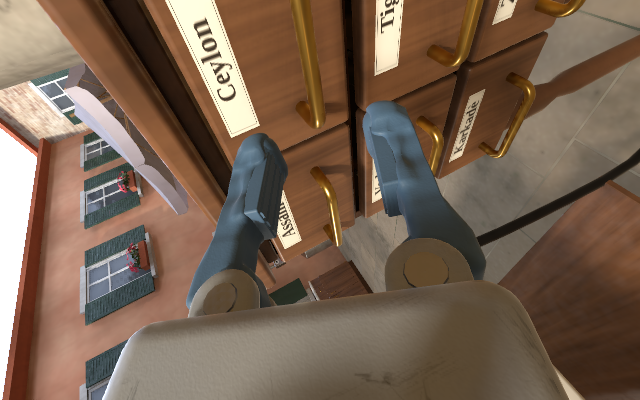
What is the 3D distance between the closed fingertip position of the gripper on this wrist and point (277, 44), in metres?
0.10

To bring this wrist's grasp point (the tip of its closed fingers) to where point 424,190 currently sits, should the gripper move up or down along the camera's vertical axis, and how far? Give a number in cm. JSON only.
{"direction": "down", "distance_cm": 2.1}

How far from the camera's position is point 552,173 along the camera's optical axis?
1.17m

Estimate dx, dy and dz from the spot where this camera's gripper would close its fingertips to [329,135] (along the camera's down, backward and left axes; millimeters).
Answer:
(-32, -133, -7)

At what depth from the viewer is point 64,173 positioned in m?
8.84

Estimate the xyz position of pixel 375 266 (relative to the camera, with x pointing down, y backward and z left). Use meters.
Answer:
(0.948, -4.216, -0.791)

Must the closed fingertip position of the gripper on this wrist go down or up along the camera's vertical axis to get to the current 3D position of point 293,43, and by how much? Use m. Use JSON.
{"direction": "up", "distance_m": 0.074}

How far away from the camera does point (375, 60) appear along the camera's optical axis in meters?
0.22

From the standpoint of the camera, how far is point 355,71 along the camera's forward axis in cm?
23.6

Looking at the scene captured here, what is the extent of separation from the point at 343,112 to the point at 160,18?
0.14 metres

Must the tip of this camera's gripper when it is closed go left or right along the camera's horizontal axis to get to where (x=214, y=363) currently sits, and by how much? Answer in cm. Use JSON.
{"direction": "left", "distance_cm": 1.8}

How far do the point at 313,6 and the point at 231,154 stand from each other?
11.1cm

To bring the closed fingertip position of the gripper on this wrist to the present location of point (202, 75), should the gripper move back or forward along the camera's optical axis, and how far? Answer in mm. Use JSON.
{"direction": "forward", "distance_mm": 50}

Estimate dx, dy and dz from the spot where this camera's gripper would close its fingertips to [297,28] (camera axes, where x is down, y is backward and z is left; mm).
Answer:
(-62, -26, 12)

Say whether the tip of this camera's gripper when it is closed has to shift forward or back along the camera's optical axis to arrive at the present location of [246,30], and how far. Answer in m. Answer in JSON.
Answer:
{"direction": "forward", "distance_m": 0.045}

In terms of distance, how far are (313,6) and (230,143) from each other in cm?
10.2

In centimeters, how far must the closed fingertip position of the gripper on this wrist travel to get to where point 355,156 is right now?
32.1

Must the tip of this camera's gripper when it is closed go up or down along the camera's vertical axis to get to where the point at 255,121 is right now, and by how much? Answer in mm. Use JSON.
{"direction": "up", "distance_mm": 32}

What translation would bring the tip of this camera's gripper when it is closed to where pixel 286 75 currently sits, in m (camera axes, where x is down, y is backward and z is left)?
(-0.059, -0.076, 0.023)

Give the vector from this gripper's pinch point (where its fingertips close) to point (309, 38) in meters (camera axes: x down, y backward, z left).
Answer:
(-0.059, -0.029, 0.006)
